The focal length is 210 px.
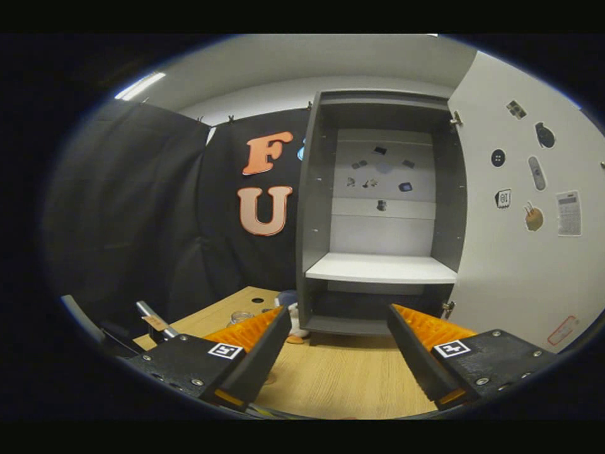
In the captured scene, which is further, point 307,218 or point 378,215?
point 378,215

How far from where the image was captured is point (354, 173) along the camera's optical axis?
734mm

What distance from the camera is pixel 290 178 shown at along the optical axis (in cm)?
101.3

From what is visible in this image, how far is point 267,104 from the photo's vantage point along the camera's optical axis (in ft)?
4.048

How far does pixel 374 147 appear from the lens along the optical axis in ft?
2.311

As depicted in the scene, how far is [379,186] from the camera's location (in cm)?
70.3

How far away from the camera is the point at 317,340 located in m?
0.533

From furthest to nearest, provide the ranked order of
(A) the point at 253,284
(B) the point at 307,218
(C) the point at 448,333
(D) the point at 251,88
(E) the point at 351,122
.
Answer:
(D) the point at 251,88 > (A) the point at 253,284 > (E) the point at 351,122 > (B) the point at 307,218 > (C) the point at 448,333

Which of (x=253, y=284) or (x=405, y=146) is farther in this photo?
(x=253, y=284)

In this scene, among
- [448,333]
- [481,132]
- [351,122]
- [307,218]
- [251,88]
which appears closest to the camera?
[448,333]

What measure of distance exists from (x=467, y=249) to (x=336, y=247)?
0.496m

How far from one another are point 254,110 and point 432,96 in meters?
1.277

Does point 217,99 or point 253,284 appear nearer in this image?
point 253,284

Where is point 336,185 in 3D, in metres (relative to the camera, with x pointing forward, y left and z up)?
(0.757, -0.130, 0.183)

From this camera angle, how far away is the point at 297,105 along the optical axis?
1.169m

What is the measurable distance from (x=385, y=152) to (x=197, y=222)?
1125mm

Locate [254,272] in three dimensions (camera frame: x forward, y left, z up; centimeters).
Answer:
(109.6, 28.1, -28.9)

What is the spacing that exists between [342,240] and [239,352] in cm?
70.8

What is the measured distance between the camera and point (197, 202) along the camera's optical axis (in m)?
1.162

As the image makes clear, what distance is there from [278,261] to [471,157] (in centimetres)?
97.9

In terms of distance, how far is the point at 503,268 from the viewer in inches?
7.28

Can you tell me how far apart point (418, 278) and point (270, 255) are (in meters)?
0.796

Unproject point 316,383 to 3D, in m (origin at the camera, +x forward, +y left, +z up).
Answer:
(0.339, -0.009, -0.417)
